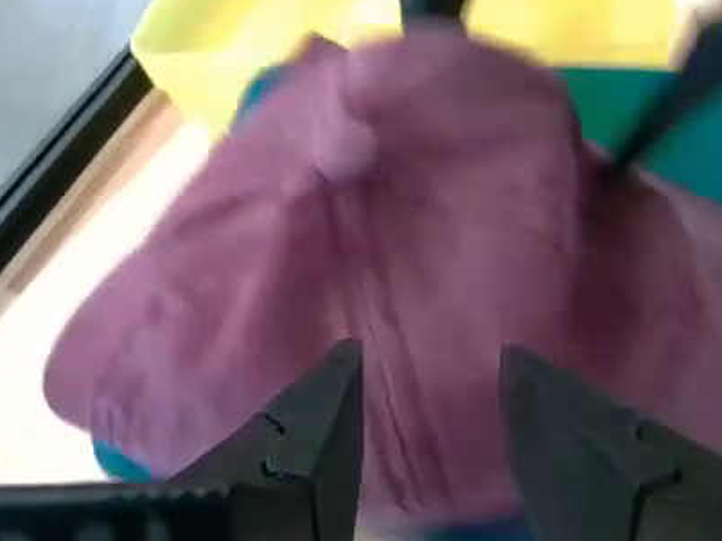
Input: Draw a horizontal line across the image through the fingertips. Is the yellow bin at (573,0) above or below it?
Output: Above.
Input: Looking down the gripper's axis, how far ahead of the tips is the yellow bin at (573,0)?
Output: 0.277 meters.
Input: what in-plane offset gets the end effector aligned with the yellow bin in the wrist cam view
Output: Right: 0.099 meters, up: 0.086 meters.
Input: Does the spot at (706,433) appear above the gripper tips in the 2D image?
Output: No.
